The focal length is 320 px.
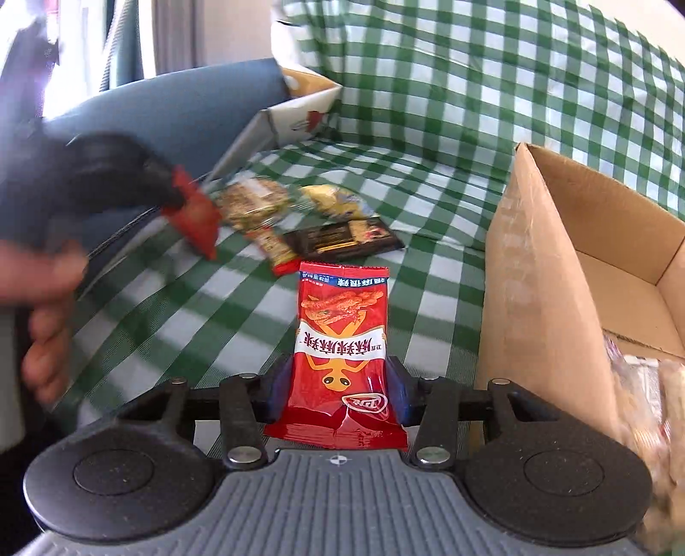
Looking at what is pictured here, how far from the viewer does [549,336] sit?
117 mm

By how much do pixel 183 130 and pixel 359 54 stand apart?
326mm

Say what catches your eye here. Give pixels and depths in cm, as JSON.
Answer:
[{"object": "yellow wrapper", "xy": [332, 200], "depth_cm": 32.7}, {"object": "open cardboard box", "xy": [539, 278], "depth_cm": 14.8}, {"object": "red crisp-stick packet", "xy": [340, 350], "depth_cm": 13.9}, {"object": "blue cushion", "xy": [171, 111], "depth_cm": 28.5}, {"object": "narrow red-ended bar", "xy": [276, 250], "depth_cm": 29.8}, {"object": "green checked cloth", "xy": [428, 107], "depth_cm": 44.5}]

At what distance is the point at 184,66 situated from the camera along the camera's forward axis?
2.324 ft

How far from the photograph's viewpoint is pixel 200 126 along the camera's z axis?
1.069ft

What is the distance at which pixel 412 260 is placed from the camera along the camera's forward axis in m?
0.32

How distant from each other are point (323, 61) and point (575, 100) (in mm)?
462

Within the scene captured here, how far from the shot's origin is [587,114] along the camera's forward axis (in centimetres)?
37.5

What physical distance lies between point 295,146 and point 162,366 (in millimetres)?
428

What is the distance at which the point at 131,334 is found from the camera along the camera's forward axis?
20.3cm

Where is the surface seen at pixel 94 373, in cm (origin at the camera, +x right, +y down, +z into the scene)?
(-17.3, 6.2, 17.3)

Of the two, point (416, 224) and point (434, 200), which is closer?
point (416, 224)

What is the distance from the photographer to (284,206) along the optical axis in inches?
13.47

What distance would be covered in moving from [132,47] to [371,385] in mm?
907

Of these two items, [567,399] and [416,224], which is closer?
[567,399]

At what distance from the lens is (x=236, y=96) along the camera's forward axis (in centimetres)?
37.1

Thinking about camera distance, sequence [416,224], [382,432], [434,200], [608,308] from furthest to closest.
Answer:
[434,200]
[416,224]
[608,308]
[382,432]

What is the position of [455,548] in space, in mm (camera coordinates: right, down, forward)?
(17, 38, 33)
